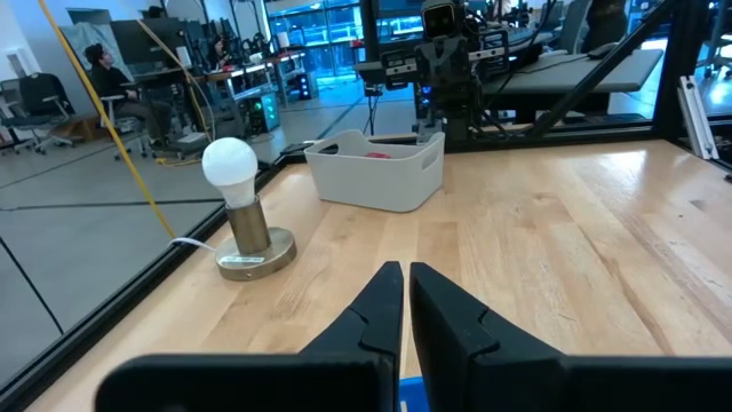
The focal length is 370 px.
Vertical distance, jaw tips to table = 18.1 centimetres
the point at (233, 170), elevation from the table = 12.6 centimetres
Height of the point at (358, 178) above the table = 5.0 centimetres
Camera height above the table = 24.8 centimetres
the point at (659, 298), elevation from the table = 0.0 centimetres
